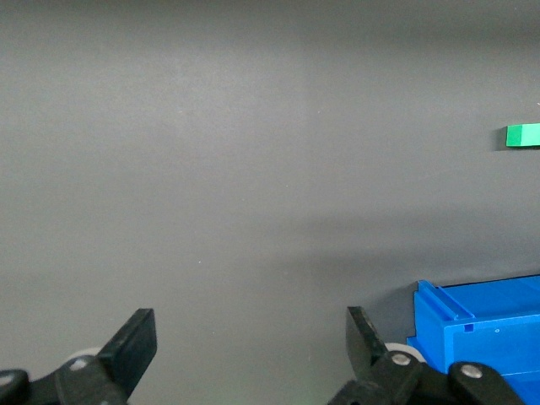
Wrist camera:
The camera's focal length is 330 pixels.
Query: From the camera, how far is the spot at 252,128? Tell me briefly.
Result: Roughly 56.0 cm.
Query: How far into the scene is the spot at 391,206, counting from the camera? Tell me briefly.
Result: Looks like 58.5 cm.
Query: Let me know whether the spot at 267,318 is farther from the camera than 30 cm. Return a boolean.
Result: true
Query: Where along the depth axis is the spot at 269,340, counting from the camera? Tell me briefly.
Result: About 63.0 cm.
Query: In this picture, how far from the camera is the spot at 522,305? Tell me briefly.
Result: Approximately 51.3 cm.
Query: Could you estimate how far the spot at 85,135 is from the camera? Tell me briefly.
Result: Its depth is about 56.0 cm.
